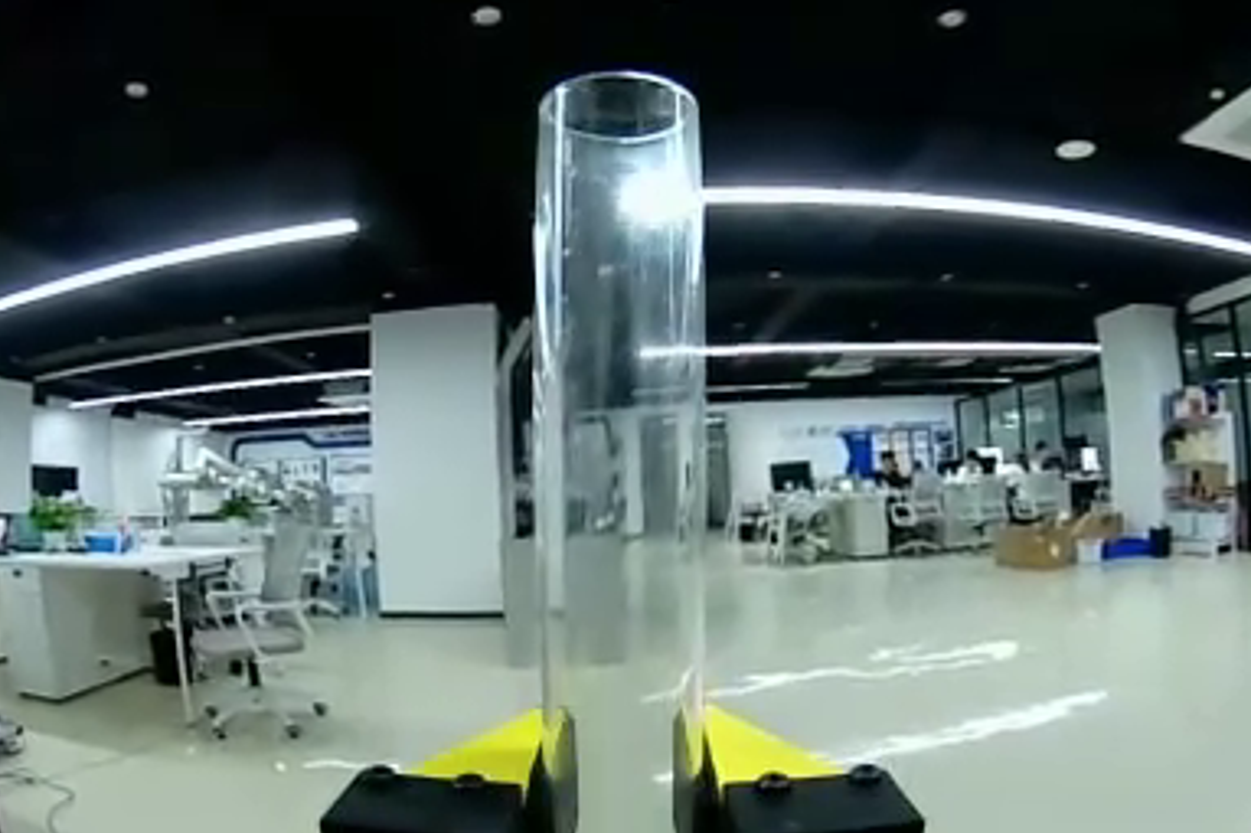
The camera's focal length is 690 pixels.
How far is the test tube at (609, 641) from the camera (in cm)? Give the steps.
Actual span ≈ 2.2 cm
Opposite edges: (543, 641), (703, 641)
Span in pixels = 703 - 543 = 160 px
Depth = focal length · actual span / span in pixels = 690 · 2.2 / 160 = 9.5 cm
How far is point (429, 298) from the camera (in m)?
4.775
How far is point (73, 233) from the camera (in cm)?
280.0
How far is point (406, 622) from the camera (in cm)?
459.8
